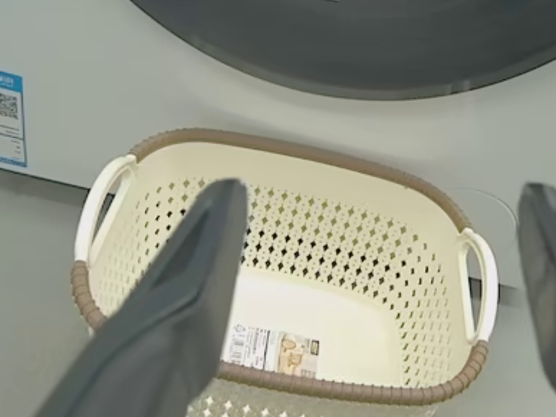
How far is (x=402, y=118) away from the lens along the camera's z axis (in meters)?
0.597

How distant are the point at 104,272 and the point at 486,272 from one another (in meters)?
0.286

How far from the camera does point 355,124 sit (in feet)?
2.003

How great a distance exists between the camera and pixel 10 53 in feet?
2.055

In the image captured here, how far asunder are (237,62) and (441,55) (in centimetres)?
15.7

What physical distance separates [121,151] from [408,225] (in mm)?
277

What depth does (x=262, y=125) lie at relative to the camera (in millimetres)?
630

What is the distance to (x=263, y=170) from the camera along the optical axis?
0.640 metres

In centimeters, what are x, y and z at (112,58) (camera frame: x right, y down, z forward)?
(-13.8, -12.9, 61.0)

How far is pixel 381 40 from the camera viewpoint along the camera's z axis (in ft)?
1.673

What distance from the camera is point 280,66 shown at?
1.765 feet

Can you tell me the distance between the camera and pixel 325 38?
518 millimetres

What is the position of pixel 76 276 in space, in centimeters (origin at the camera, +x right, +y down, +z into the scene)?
(-12.8, 4.3, 48.0)

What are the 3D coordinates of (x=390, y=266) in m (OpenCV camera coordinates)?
(0.109, 0.056, 0.673)

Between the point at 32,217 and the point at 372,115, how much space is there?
355mm

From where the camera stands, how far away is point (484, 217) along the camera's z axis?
66.2 centimetres
